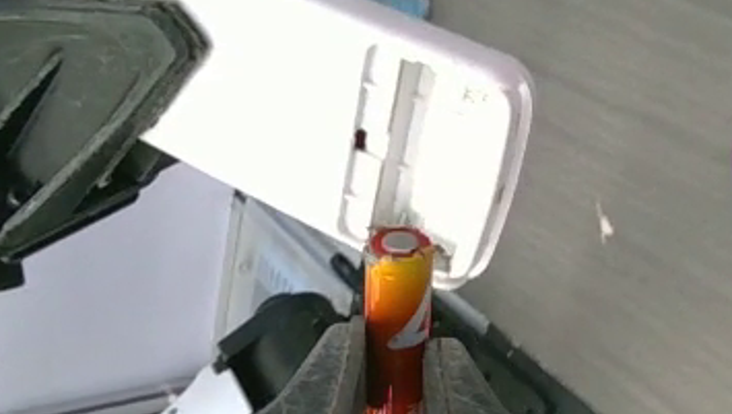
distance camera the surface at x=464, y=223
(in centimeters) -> It's about 19 centimeters away.
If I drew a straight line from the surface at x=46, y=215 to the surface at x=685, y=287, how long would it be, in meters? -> My estimate is 0.32 meters.
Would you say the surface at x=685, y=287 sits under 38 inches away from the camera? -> yes
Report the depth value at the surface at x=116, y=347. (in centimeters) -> Looks like 85 centimeters.
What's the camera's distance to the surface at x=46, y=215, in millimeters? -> Approximately 233 millimeters.
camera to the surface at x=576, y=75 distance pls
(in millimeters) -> That's 489 millimeters.
